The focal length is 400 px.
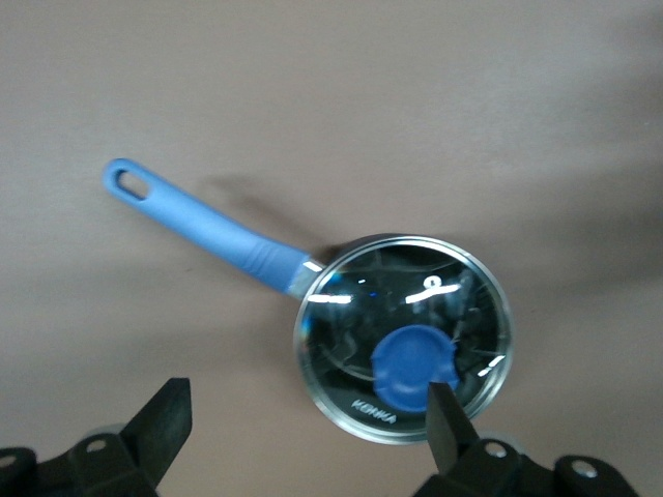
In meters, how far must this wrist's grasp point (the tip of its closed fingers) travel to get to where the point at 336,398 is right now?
0.166

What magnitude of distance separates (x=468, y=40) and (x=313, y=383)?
0.337 meters

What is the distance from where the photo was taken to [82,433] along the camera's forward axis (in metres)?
0.417

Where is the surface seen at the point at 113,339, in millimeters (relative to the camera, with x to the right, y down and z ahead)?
(-225, 87, 404)

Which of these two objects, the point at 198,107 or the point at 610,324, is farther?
the point at 610,324

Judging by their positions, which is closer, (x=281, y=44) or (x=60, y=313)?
(x=281, y=44)

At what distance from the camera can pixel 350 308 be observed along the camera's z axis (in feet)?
1.025

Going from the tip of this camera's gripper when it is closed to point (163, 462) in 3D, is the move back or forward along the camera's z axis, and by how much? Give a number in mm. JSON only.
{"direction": "back", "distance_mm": 38}

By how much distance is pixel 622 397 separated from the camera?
0.418m

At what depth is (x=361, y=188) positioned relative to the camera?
0.387 meters

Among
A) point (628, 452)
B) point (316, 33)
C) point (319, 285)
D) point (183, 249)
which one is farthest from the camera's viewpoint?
point (628, 452)

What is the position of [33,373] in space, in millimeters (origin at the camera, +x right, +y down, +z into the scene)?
(-309, 124, 408)

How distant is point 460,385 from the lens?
0.319 metres

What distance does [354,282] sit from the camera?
31.1 cm

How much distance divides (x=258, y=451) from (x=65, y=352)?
0.731 ft

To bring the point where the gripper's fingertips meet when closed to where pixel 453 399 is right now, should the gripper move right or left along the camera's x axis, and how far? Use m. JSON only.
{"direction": "right", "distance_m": 0.050}

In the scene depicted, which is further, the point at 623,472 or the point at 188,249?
the point at 623,472

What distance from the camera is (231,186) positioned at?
38.6cm

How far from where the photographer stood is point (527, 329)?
0.407m

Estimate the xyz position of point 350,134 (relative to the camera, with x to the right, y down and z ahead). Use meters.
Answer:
(0.015, -0.113, 0.380)

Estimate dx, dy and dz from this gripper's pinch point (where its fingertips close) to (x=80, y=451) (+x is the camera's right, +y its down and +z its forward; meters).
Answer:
(-0.055, -0.011, -0.063)

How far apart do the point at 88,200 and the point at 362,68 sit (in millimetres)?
290

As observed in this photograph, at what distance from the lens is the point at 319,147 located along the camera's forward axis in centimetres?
38.1

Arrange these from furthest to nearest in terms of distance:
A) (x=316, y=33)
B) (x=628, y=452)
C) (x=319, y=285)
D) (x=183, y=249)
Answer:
(x=628, y=452), (x=183, y=249), (x=316, y=33), (x=319, y=285)

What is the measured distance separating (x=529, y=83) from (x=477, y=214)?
0.132 metres

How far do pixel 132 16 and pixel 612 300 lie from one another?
540 millimetres

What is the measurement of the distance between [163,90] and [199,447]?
0.361 meters
